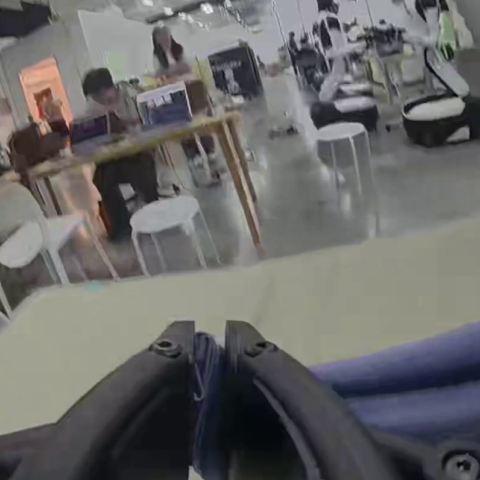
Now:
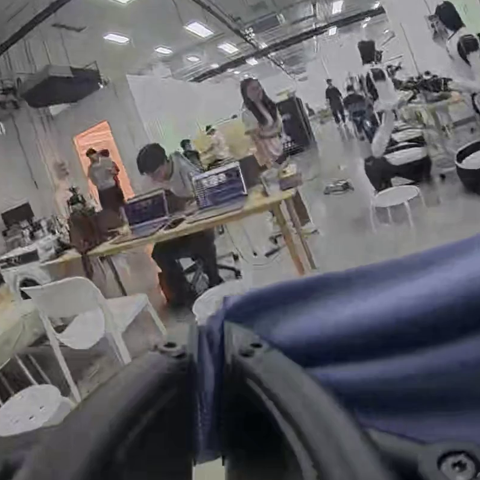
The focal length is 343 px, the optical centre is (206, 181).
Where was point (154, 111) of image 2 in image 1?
[102, 49]
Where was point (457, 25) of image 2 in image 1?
out of view
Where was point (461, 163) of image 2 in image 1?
[407, 113]
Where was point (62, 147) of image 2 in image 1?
[7, 83]
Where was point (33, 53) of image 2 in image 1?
out of view
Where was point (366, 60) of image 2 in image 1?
[323, 8]
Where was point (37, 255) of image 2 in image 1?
out of view
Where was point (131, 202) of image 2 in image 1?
[74, 124]
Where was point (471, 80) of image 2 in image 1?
[425, 35]
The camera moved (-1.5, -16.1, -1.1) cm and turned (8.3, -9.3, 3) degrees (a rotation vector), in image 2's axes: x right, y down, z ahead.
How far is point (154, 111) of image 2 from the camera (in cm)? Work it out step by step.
Match in image 1: (102, 49)
Lens distortion: too large to triangulate
Depth by eye ~ 686.2 cm
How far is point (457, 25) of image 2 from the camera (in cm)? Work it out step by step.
Match in image 1: out of view, so can't triangulate
Depth by eye ~ 204.1 cm
